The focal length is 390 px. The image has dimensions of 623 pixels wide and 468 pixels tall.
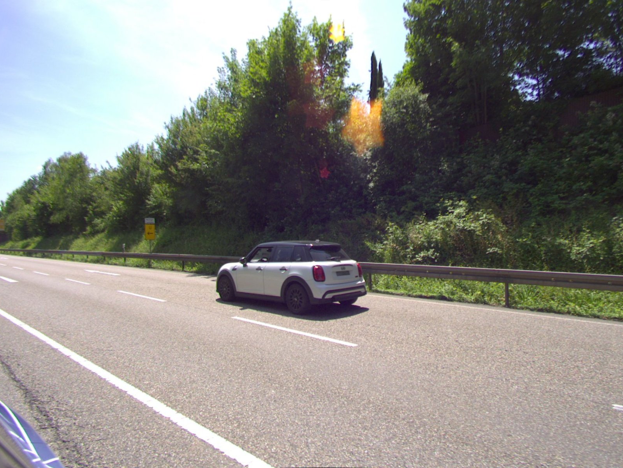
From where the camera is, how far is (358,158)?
17.8 meters

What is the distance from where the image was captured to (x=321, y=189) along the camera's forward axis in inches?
740

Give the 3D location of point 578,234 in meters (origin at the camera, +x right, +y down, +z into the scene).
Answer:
(7.20, 0.03, 10.19)

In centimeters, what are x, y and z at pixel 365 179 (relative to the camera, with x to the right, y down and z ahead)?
(231, -227, 1651)

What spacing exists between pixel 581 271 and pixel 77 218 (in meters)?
50.1

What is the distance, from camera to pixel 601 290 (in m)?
8.44

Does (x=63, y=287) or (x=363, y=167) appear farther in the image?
(x=363, y=167)

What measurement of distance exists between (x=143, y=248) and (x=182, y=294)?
64.0 feet

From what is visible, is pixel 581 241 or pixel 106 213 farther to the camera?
pixel 106 213

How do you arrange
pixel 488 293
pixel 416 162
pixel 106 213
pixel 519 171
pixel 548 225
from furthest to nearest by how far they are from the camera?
pixel 106 213 → pixel 416 162 → pixel 519 171 → pixel 548 225 → pixel 488 293

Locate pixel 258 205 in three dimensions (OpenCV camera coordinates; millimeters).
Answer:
(-2750, -1464, 20605)

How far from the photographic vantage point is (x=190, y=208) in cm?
2653

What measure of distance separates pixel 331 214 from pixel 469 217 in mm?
6664

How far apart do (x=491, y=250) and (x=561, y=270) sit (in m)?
3.03

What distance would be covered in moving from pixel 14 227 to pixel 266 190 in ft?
243

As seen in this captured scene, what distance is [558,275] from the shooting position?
8.03 meters

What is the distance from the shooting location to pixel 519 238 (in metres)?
10.8

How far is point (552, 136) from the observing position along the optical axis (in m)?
13.8

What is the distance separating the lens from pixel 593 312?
741 centimetres

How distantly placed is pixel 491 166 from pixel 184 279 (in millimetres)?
12283

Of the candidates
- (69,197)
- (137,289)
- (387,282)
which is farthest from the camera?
(69,197)

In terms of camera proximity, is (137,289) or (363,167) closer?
(137,289)

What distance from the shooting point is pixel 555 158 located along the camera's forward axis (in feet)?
42.4
